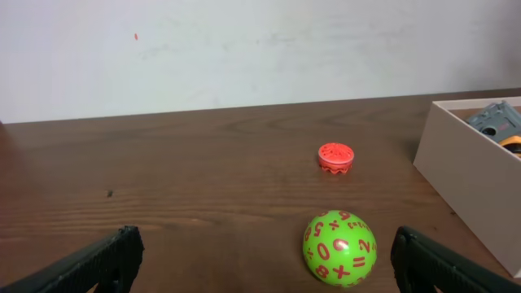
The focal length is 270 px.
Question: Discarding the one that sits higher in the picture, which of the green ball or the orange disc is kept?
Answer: The green ball.

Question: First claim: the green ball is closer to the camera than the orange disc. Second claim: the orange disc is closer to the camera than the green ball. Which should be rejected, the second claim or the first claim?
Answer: The second claim.

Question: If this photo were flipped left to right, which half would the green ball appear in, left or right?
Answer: Left.

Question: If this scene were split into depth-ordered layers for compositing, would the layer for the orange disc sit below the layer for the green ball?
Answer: Yes.

